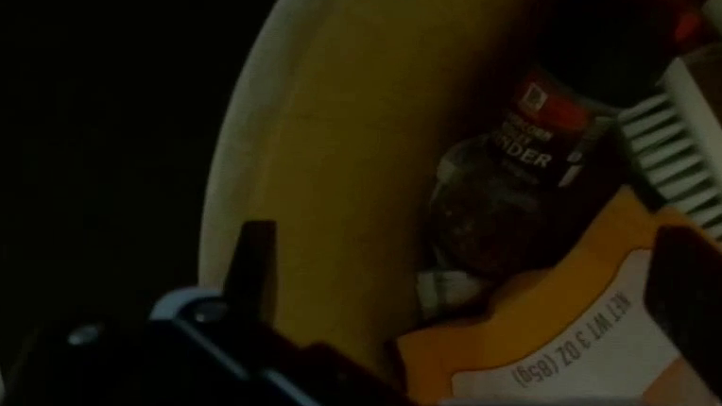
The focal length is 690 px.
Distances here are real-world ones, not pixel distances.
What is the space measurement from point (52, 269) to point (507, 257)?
0.245 m

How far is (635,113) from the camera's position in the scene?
0.818ft

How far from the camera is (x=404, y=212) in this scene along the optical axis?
0.279 metres

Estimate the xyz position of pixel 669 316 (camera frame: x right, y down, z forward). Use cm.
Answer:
(6.7, 2.5, 15.6)

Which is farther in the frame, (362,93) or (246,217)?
(362,93)

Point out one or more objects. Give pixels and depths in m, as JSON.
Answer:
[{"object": "spice bottle", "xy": [523, 140], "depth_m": 0.248}]

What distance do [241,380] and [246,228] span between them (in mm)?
57

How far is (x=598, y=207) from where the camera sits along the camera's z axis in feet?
0.845

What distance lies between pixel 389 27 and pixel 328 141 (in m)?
0.038

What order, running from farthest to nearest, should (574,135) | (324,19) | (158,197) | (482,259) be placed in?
(158,197) > (482,259) > (574,135) > (324,19)

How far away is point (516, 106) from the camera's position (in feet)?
0.817

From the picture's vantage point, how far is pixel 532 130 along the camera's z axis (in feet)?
0.803

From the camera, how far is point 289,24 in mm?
176

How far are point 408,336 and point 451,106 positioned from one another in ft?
0.304

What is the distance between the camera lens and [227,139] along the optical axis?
184 mm

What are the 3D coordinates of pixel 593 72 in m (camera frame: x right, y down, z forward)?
(0.075, -0.042, 0.227)

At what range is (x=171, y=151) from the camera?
348 millimetres

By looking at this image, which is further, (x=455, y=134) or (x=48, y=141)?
(x=48, y=141)
